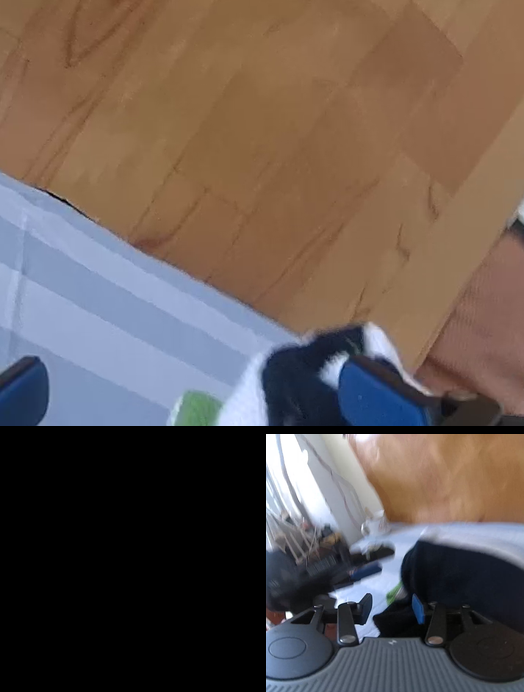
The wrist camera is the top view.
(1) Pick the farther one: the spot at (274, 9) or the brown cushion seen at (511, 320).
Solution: The brown cushion seen at (511, 320).
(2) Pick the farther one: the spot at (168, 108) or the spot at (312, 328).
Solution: The spot at (312, 328).
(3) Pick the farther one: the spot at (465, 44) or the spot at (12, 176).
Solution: The spot at (465, 44).
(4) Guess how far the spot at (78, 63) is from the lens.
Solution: 0.434 m.
